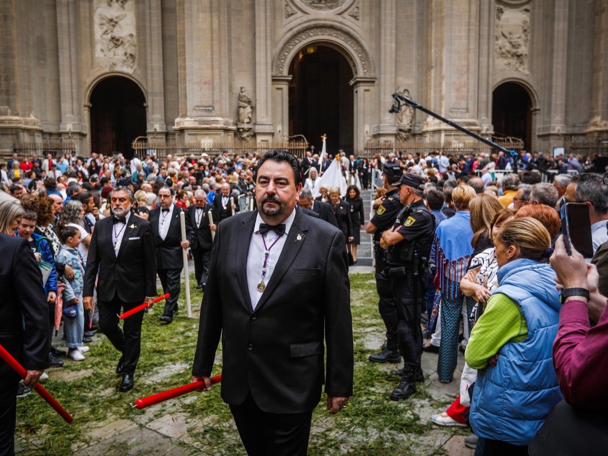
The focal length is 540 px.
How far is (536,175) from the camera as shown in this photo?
9463 mm

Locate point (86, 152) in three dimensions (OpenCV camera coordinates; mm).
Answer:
(-11082, -3873, 27246)

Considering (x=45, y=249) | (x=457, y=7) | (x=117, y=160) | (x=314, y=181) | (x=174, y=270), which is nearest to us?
(x=45, y=249)

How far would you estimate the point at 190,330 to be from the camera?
779 centimetres

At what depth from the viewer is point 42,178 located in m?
16.2

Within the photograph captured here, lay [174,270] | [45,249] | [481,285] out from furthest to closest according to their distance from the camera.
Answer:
1. [174,270]
2. [45,249]
3. [481,285]

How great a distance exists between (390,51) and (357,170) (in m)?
8.33

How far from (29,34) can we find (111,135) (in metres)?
11.7

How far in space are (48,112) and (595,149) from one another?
2787 centimetres

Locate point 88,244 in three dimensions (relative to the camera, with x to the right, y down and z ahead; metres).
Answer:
(-3.05, 0.23, 7.57)

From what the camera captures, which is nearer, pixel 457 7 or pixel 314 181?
pixel 314 181

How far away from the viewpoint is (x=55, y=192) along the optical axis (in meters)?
11.0

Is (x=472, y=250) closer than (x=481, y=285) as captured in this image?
No

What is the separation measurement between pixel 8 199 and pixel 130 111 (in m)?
33.5

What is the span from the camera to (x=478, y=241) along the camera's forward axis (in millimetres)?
5208

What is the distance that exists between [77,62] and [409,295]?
85.6 feet

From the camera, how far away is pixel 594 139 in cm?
2902

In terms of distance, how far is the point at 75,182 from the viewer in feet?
40.2

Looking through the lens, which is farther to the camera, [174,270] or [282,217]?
[174,270]

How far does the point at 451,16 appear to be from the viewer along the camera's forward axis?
27162mm

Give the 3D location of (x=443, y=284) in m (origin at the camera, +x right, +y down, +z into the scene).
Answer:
(1.50, 0.61, 5.85)

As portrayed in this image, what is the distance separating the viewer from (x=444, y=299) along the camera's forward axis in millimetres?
5786

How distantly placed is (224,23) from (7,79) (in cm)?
1033
